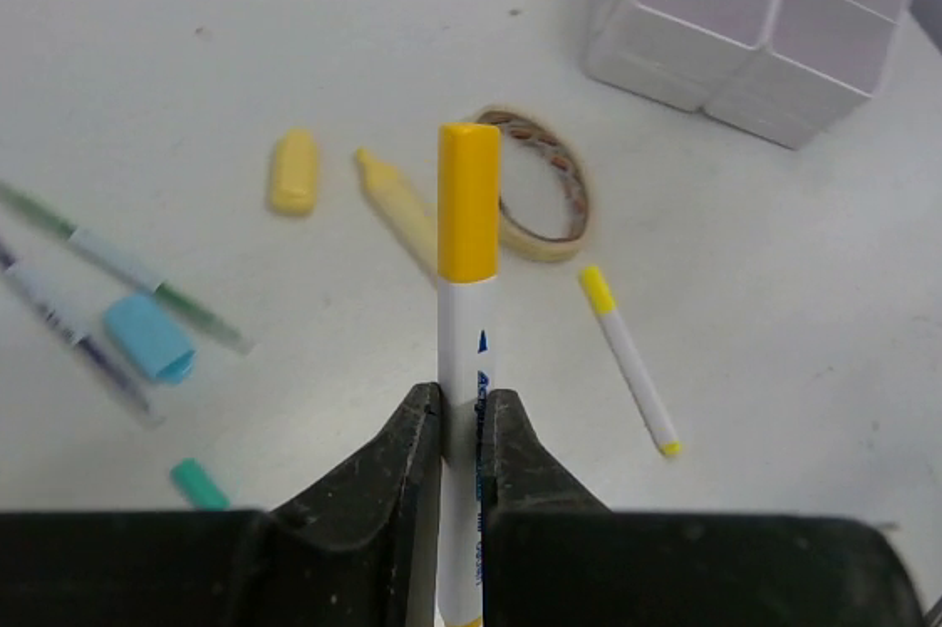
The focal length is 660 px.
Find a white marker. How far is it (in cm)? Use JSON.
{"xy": [651, 408], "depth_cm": 39.2}
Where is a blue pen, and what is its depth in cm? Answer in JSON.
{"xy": [25, 282], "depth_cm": 30.8}
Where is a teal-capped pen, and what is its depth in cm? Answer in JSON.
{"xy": [86, 240], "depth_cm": 32.3}
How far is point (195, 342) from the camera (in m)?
0.33
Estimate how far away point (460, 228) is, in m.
0.13
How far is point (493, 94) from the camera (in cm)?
43.2
